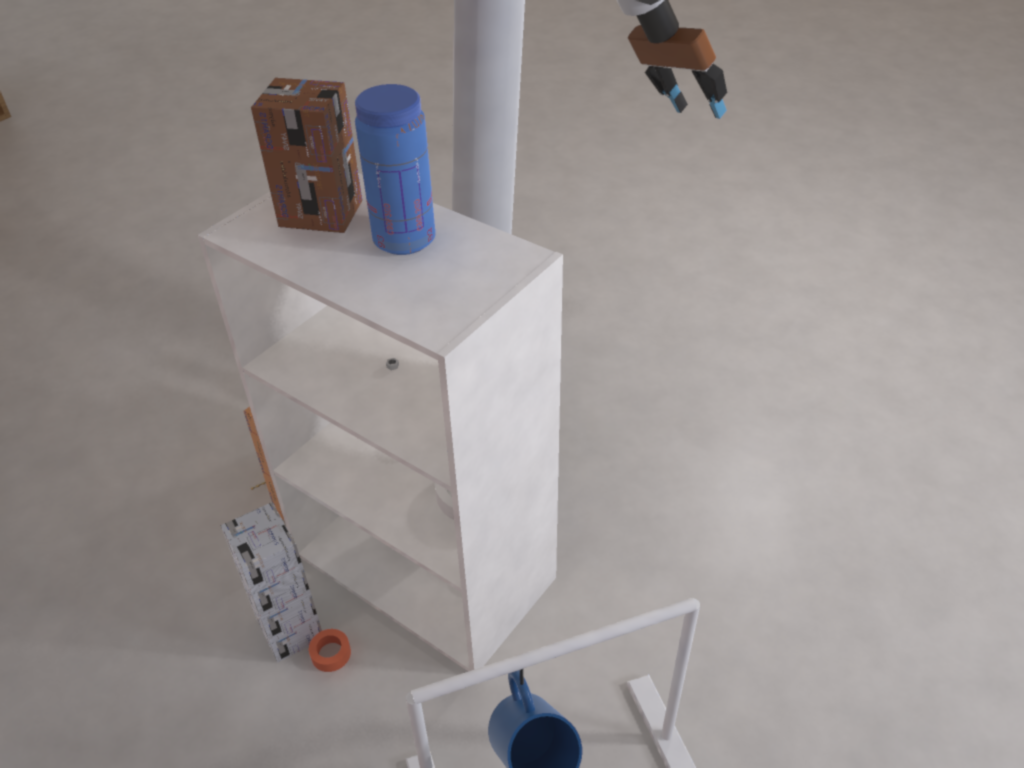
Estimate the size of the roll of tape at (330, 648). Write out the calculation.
Physical span ≈ 5.4 cm
Edge pixels: (330, 629), (330, 671)
Span in the image = 671 − 629 = 42 px
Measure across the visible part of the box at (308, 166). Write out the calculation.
Physical span ≈ 14.6 cm
Edge pixels: (295, 79), (318, 230)
Span in the image = √((318 − 295)² + (230 − 79)²) = 153 px
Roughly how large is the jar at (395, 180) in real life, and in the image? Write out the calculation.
Physical span ≈ 15.8 cm
Edge pixels: (385, 84), (404, 254)
Span in the image = √((404 − 385)² + (254 − 84)²) = 171 px
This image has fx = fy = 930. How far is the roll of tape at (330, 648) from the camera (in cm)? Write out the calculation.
Distance from the camera = focal length × physical span / span in the image = 930 × 5.4 / 42 = 119.6 cm
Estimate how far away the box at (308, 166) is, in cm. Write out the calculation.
Distance from the camera = focal length × physical span / span in the image = 930 × 14.6 / 153 = 88.7 cm
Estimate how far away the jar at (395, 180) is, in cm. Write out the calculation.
Distance from the camera = focal length × physical span / span in the image = 930 × 15.8 / 171 = 85.9 cm
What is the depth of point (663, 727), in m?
1.08
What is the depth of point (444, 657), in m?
1.20
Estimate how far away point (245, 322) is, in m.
1.04
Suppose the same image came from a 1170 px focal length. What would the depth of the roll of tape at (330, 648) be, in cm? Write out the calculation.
Distance from the camera = focal length × physical span / span in the image = 1170 × 5.4 / 42 = 150.4 cm
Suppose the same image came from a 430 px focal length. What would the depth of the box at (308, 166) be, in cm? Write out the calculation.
Distance from the camera = focal length × physical span / span in the image = 430 × 14.6 / 153 = 41.0 cm
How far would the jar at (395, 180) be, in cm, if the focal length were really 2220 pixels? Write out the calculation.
Distance from the camera = focal length × physical span / span in the image = 2220 × 15.8 / 171 = 205.1 cm
